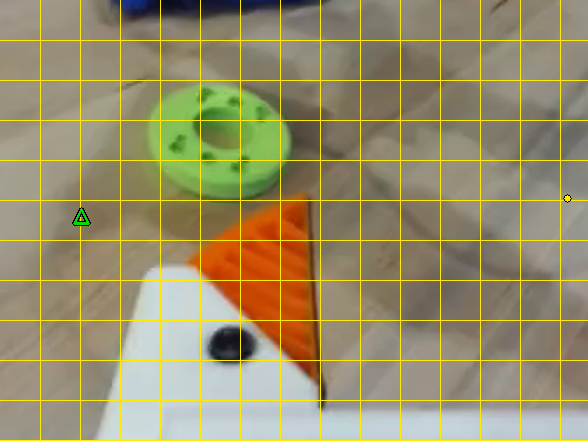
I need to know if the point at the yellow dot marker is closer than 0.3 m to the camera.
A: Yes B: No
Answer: B
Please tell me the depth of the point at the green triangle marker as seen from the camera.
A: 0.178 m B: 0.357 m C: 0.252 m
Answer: B
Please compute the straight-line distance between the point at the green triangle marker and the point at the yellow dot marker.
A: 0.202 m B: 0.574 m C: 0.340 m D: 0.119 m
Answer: C
